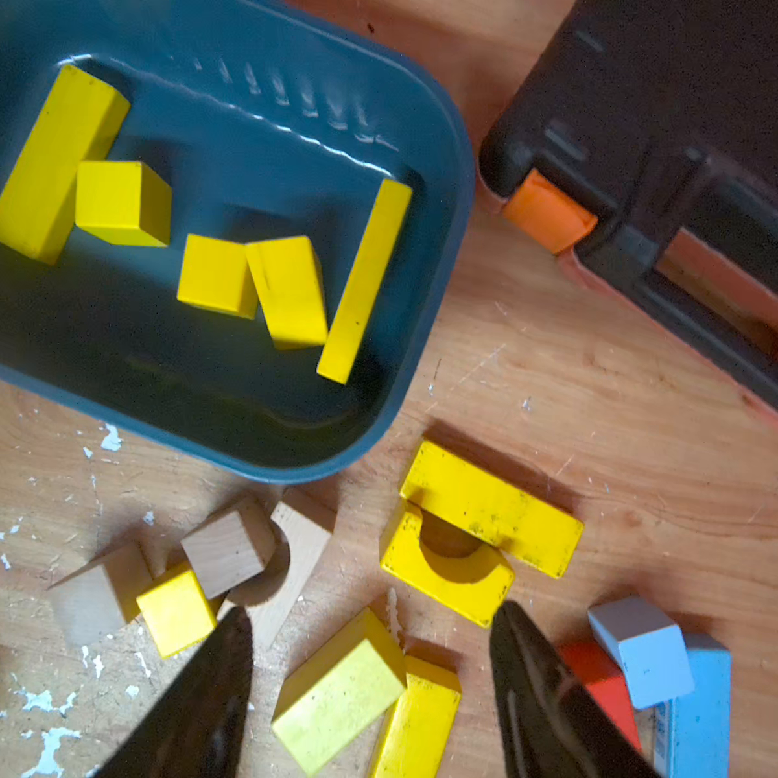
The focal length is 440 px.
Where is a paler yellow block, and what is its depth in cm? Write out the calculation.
Location: (516, 522)
Opposite edges: (411, 467), (573, 552)
Span in pixels = √((573 − 411)² + (552 − 467)²) = 183 px
True span ≈ 9.0 cm
Distance from the camera = focal length × true span ÷ span in pixels = 440 × 9.0 ÷ 183 = 21.6 cm
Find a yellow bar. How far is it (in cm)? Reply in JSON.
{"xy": [386, 217], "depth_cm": 20.0}
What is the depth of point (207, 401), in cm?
22.2
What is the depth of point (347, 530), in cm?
23.3
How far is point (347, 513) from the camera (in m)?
0.233
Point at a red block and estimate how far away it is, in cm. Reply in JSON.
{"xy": [585, 657], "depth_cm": 21.9}
